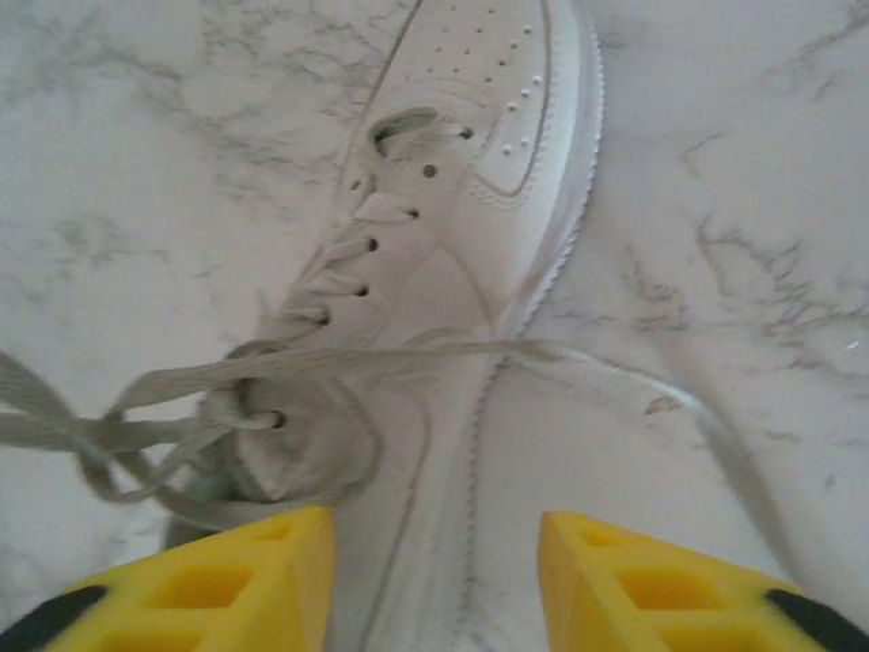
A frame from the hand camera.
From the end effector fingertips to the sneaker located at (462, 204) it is 91 mm.
